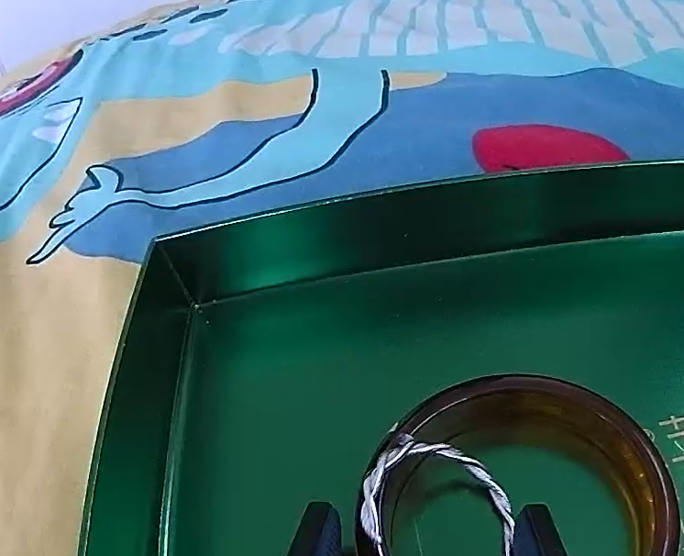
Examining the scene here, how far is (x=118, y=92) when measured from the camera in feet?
1.399

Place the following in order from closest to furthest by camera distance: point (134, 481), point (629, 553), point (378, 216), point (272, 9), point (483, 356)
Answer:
point (629, 553)
point (134, 481)
point (483, 356)
point (378, 216)
point (272, 9)

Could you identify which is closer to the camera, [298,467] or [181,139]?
[298,467]

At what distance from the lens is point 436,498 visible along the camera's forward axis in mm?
128

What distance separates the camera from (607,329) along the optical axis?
15.7cm

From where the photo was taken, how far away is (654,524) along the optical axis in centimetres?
10.3

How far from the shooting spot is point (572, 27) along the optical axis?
13.04 inches

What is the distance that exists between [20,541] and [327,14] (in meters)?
0.441

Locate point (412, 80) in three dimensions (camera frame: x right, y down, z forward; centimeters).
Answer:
(3.6, -11.1, 30.0)

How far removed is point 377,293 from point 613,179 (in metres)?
0.087

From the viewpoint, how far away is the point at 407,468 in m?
0.128

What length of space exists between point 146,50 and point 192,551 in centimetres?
50.9

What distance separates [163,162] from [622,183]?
22.9 cm

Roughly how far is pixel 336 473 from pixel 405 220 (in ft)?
0.270

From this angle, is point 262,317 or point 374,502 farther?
point 262,317

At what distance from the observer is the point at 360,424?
5.94 inches

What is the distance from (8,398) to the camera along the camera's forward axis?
0.190 metres

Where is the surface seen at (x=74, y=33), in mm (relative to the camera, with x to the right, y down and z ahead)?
(-1023, -946, 1825)

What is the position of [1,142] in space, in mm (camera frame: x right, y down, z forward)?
(-312, -134, 439)

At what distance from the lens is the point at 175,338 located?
177 mm

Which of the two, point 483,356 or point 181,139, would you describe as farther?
point 181,139

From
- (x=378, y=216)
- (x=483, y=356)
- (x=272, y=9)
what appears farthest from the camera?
(x=272, y=9)

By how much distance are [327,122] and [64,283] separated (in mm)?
147
